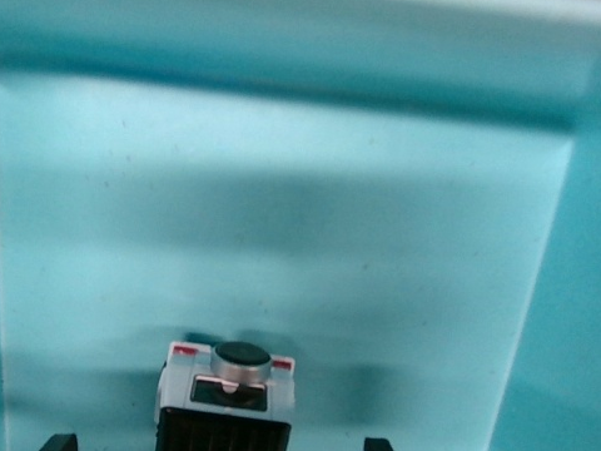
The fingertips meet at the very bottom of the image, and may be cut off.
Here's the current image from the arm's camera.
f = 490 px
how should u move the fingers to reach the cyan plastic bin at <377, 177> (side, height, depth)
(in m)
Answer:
right 0.057; up 0.094; forward 0.032
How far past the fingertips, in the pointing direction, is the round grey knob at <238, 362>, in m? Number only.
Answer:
0.011
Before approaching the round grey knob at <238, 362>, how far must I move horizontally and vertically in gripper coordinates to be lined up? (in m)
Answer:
right 0.004; up 0.027
